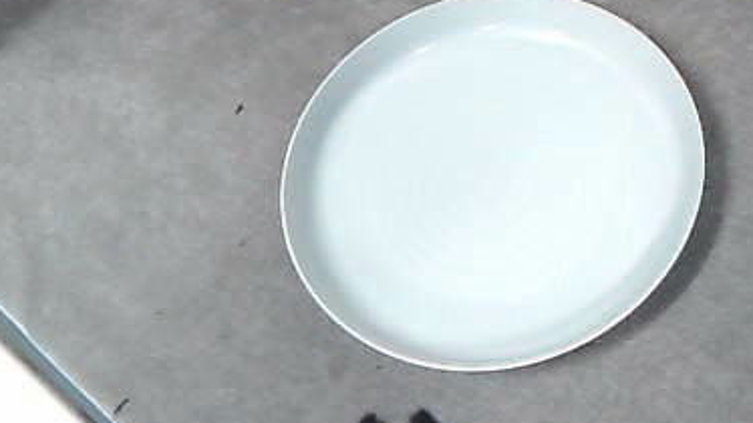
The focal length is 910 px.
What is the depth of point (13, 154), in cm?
49.4
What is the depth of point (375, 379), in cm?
38.7
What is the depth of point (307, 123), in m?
0.434
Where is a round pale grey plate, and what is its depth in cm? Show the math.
Pixel: (492, 174)
Opposite edges: (280, 181), (705, 181)
Apparent size = 705 - 280 = 425 px
Physical size ≈ 18.6 cm
Distance = focal length × physical size / apparent size = 910 × 18.6 / 425 = 39.8 cm
